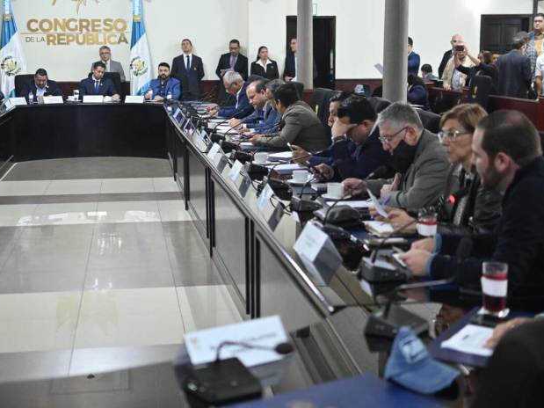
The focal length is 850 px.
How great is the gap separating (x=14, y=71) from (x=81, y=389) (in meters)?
11.2

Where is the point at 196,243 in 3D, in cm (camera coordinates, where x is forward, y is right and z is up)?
(600, -54, -28)

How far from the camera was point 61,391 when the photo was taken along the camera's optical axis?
3225mm

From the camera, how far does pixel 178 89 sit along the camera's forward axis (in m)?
12.2

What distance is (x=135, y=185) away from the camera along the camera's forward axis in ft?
28.6

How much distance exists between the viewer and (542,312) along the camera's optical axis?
220cm

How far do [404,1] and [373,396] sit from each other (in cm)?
603

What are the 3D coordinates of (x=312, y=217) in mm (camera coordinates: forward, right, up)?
(3406, 162, -55)

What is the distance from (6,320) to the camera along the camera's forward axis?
4241 mm

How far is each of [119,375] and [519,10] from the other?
44.7ft

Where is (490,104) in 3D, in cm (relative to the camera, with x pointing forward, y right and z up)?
(803, 207, 94)

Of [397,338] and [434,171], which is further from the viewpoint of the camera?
[434,171]

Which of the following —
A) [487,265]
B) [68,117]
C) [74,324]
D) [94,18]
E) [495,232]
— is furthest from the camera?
[94,18]

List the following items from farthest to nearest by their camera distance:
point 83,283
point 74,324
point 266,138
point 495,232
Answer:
point 266,138, point 83,283, point 74,324, point 495,232

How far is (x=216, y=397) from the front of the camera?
1439 millimetres

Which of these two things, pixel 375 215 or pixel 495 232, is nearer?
pixel 495 232

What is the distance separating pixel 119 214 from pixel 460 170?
4080 mm

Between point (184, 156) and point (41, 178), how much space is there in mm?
2676

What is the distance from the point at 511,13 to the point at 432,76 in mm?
3803

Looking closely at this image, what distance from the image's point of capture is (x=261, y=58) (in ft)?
45.6

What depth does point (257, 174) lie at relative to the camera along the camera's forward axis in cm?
474

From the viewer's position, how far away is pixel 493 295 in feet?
6.91

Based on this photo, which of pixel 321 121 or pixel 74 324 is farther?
pixel 321 121
